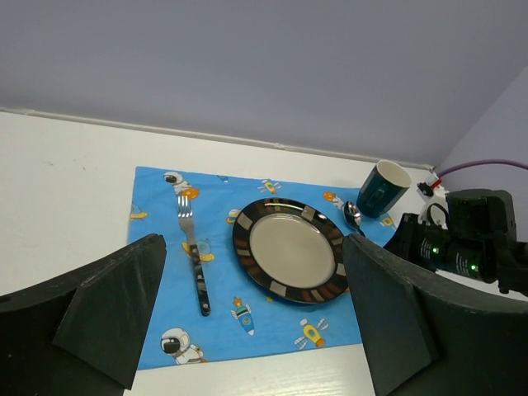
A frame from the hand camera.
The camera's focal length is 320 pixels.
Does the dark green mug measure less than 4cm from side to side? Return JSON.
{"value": false}
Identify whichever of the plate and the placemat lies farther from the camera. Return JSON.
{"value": "plate"}
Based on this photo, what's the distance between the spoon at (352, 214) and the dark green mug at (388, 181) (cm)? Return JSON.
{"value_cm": 9.9}
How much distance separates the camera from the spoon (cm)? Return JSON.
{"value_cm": 68.2}
